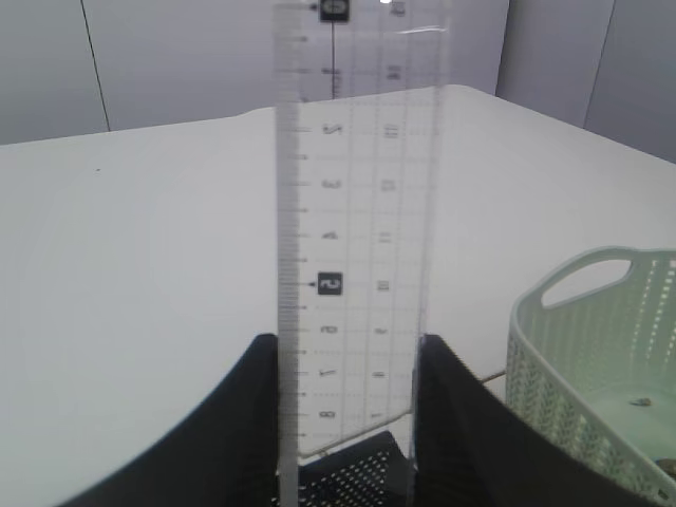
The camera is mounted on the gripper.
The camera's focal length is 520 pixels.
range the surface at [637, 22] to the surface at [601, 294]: 80.4 centimetres
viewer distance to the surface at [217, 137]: 71.2 centimetres
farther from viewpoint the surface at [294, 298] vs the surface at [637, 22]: the surface at [637, 22]
